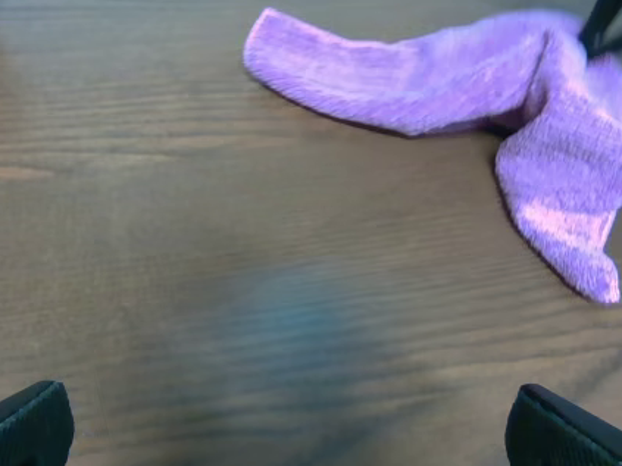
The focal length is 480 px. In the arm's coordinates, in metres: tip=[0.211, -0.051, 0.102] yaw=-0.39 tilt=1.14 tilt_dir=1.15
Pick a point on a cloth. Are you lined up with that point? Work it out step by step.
Cloth: pixel (499, 71)
Spot straight below the gripper: below the picture
Gap right in the picture ≈ 0.145 m
Gap up in the picture ≈ 0.251 m
Picture right, in the arm's axes = (cos(yaw), sin(yaw)) = (cos(-0.39), sin(-0.39)) = (0.925, -0.380)
Picture up, in the arm's axes = (-sin(yaw), cos(yaw)) = (0.380, 0.925)
Move = gap right × picture right + gap up × picture up = 0.145 × (0.925, -0.380) + 0.251 × (0.380, 0.925) = (0.230, 0.177) m
Target = tip + move = (0.211, -0.051) + (0.230, 0.177) = (0.441, 0.126) m
Length of the move = √(0.230² + 0.177²) = 0.290 m
Lined up (within 0.02 m)? 0.290 ≥ 0.02, so no
